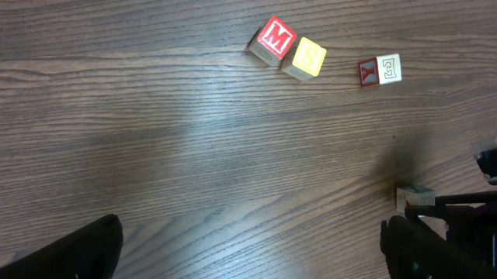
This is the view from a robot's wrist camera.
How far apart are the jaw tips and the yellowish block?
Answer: It measures 0.194 m.
